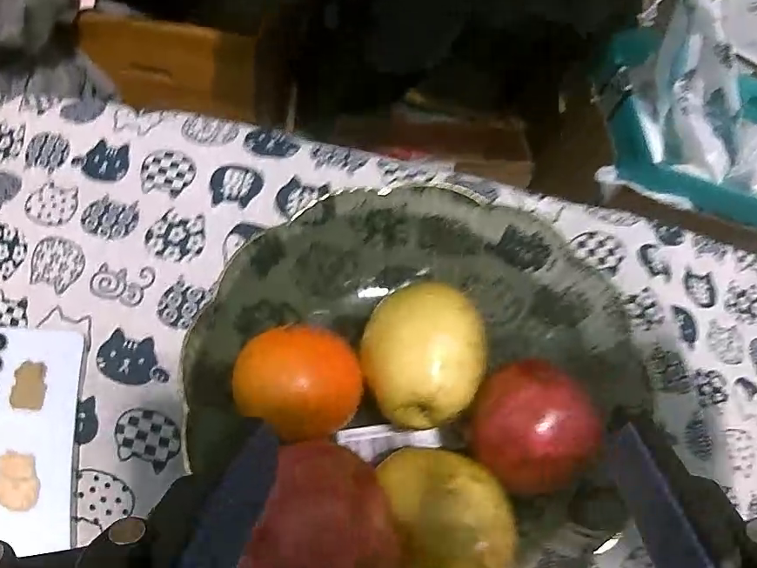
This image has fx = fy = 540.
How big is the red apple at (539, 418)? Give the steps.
Real size ≈ 5.9 cm
Opposite edges: (489, 469), (576, 382)
Apparent size = √((576 - 489)² + (469 - 382)²) = 123 px
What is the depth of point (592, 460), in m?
0.252
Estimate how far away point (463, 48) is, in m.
0.656
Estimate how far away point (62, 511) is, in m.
0.207
